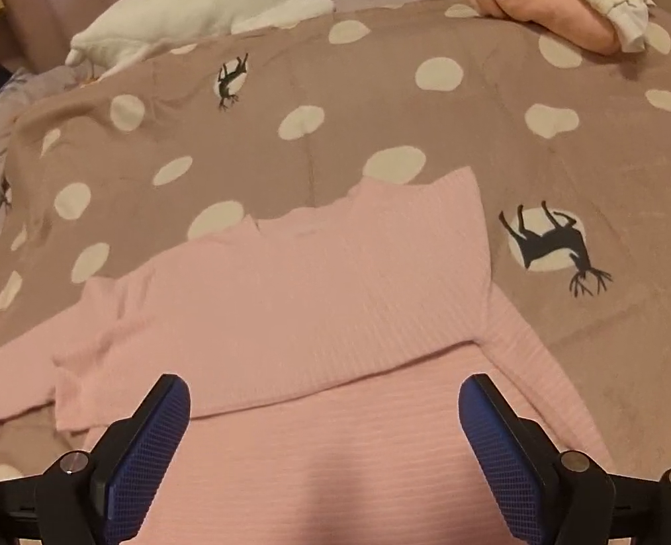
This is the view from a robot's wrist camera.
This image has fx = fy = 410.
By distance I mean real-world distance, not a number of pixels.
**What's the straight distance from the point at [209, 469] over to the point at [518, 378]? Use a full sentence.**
The point at [518, 378] lies at a distance from the point at [209, 469] of about 204 mm.

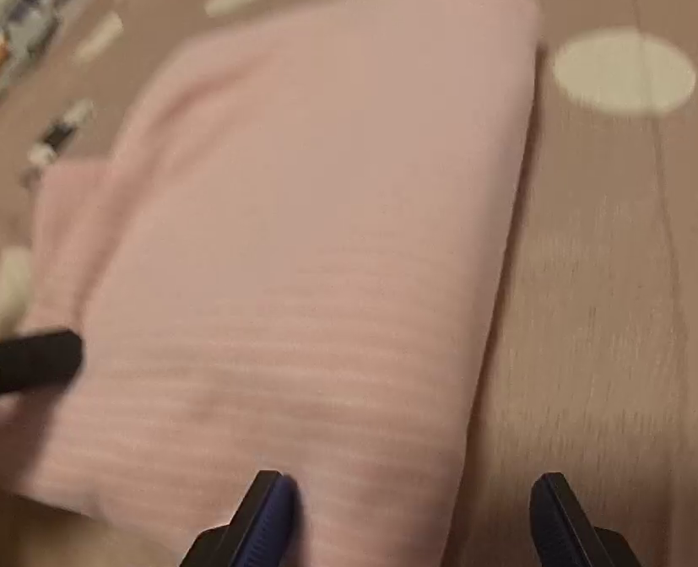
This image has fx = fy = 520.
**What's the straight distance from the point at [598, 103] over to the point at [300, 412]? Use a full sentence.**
The point at [300, 412] lies at a distance from the point at [598, 103] of about 166 mm.

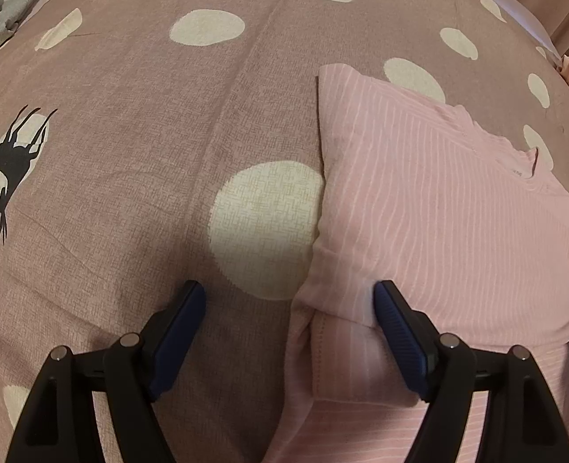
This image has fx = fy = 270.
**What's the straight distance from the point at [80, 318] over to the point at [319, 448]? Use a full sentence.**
The point at [319, 448] lies at a distance from the point at [80, 318] of about 120 mm.

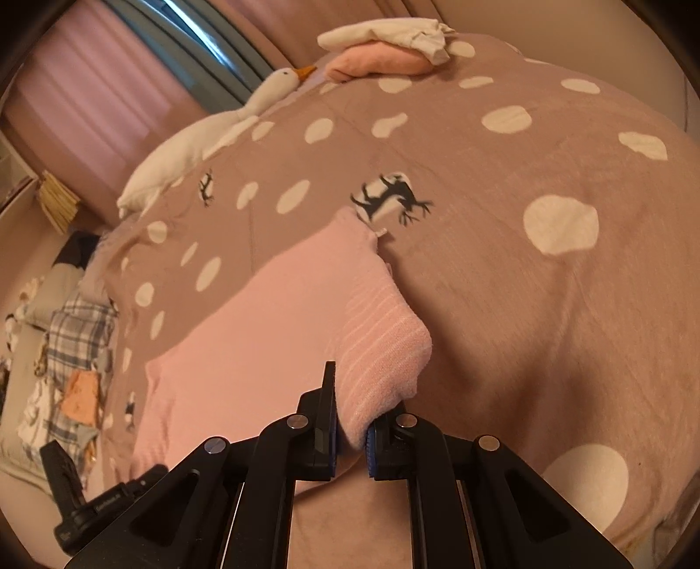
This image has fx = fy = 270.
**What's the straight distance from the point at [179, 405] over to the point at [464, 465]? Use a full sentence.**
The point at [464, 465] lies at a distance from the point at [179, 405] of about 324 mm.

